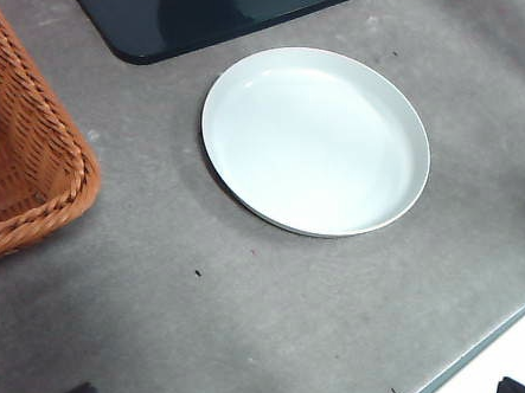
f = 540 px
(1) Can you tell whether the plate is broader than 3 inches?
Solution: Yep.
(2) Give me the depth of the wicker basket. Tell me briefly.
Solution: Its depth is about 14.0 inches.
